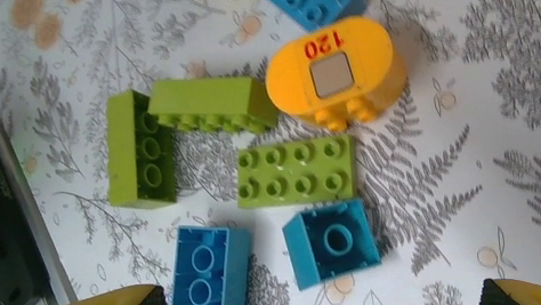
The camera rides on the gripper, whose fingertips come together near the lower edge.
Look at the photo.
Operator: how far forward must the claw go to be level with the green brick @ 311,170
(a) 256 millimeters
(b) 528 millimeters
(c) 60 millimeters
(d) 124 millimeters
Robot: (d)
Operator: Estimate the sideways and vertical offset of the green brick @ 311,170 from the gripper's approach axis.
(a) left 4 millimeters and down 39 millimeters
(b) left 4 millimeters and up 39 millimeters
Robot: (a)
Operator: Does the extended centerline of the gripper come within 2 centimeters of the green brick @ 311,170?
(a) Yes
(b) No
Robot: (b)
